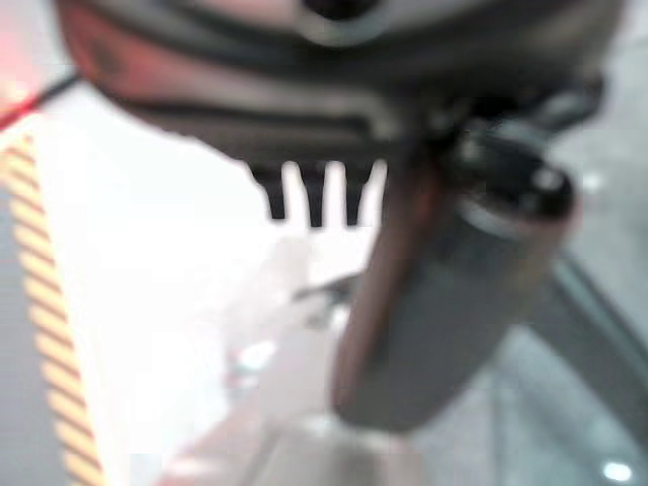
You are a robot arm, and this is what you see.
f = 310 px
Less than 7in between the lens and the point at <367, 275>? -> yes
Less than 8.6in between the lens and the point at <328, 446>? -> yes
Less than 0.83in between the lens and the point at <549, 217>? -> no
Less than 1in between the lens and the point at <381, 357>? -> no
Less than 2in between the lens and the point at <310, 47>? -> yes
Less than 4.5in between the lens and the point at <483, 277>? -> yes
